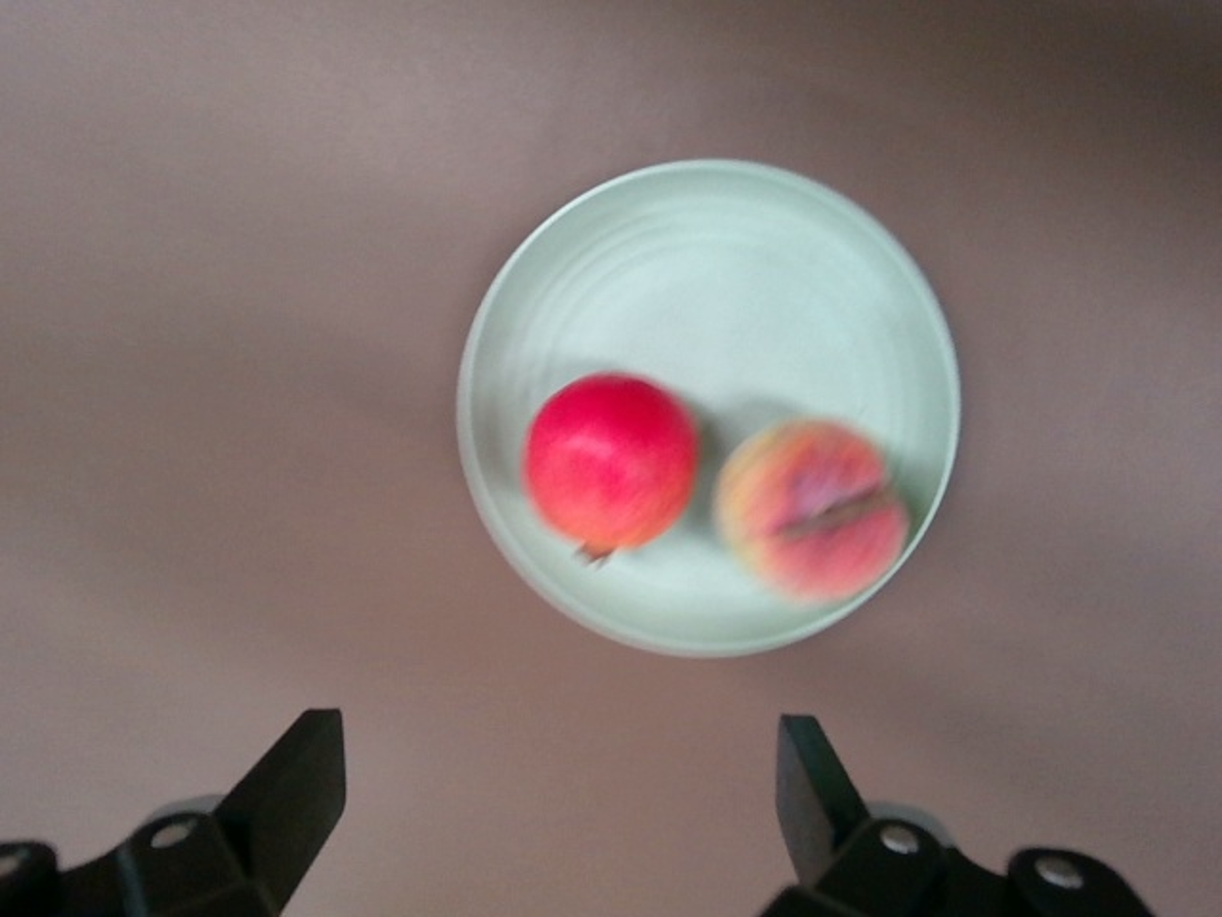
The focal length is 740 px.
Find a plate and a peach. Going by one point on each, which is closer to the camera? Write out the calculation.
Plate: at (728, 281), depth ≈ 33.9 cm
Peach: at (812, 516), depth ≈ 28.9 cm
Comparison: 28.9 < 33.9
Closer: peach
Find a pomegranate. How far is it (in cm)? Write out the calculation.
Location: (613, 449)
Edges: (548, 523), (675, 396)
Span in the image = √((675 - 548)² + (523 - 396)²) = 180 px
True span ≈ 7.6 cm
Distance from the camera = focal length · true span / span in the image = 740 · 7.6 / 180 = 31.2 cm
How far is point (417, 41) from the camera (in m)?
0.35
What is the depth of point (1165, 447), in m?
0.32
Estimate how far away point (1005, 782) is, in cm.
36.1
